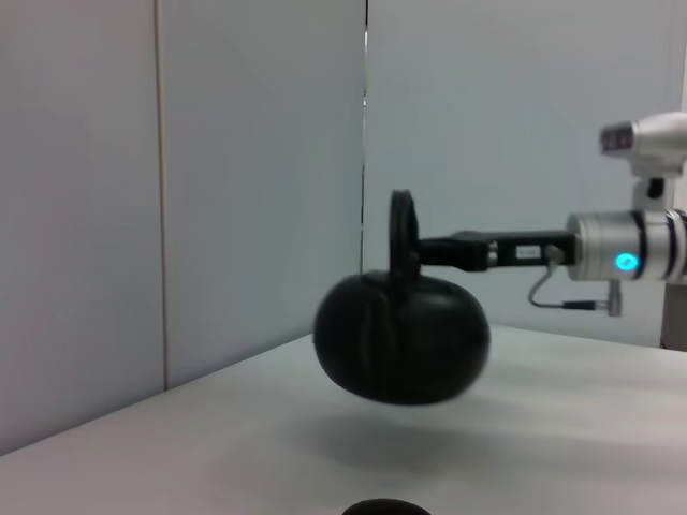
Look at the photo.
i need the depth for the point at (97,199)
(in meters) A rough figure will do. roughly 0.53 meters
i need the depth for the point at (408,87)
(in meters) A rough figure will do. roughly 0.89 meters
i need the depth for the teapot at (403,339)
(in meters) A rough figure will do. roughly 0.39 meters
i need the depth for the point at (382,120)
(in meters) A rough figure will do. roughly 0.92 meters
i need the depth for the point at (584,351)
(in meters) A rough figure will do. roughly 0.76 meters
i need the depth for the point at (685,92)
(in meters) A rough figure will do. roughly 0.78 meters
